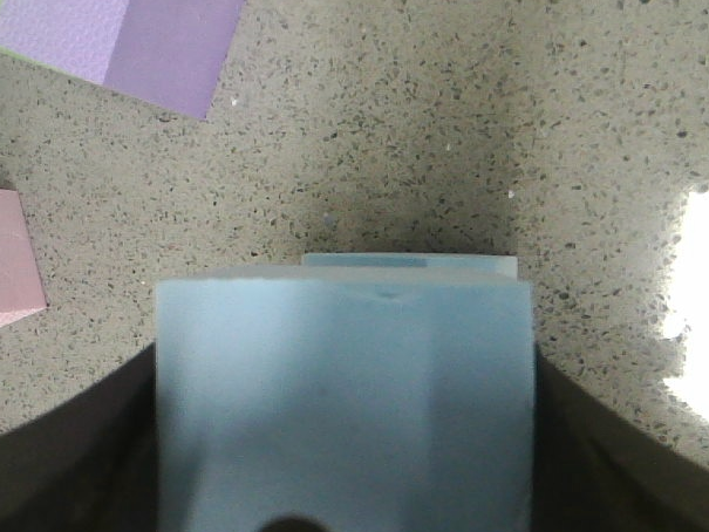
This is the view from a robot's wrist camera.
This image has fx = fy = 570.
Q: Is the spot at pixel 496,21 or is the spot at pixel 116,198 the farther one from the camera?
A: The spot at pixel 116,198 is deeper.
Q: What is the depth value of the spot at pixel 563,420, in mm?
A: Depth: 87 mm.
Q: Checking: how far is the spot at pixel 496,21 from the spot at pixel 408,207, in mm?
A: About 75 mm, straight-line.
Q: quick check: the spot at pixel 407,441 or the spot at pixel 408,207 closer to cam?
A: That would be the spot at pixel 407,441.
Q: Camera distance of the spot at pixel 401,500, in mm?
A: Roughly 88 mm.
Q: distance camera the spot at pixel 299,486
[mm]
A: Close to 88 mm.
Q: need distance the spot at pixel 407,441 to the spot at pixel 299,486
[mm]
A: Approximately 17 mm.
